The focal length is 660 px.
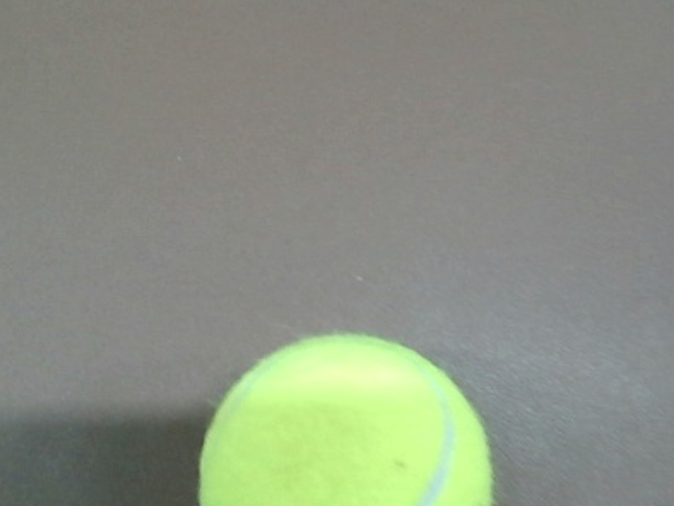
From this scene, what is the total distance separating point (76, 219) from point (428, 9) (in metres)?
0.129

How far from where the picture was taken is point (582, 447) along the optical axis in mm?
182

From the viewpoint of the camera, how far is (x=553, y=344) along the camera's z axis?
0.190 meters

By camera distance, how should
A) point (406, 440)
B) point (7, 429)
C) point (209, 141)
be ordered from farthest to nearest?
point (209, 141) > point (7, 429) > point (406, 440)

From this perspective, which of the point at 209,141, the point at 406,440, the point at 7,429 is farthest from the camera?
the point at 209,141

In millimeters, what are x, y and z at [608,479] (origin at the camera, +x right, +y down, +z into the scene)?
(78, 65, 179)

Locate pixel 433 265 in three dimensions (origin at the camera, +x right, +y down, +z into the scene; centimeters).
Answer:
(2.9, 0.4, 19.8)

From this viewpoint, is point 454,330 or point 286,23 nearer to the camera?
point 454,330

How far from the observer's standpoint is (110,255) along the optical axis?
20.2 cm

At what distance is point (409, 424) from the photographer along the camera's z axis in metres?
0.134

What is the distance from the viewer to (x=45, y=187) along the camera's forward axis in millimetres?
208

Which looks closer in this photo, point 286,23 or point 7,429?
point 7,429

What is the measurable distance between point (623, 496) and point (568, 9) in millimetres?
156

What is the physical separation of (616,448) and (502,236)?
7.1 centimetres

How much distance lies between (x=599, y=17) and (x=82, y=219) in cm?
17.7

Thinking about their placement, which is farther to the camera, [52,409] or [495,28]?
[495,28]

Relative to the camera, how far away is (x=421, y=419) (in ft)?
0.443

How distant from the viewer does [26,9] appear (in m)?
0.224

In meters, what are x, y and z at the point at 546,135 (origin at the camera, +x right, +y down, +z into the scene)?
(0.067, -0.037, 0.207)

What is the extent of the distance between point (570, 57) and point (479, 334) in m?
0.097

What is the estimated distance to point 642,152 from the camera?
0.672 ft

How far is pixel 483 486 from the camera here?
0.140 meters

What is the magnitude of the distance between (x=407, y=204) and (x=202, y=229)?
6.2 cm
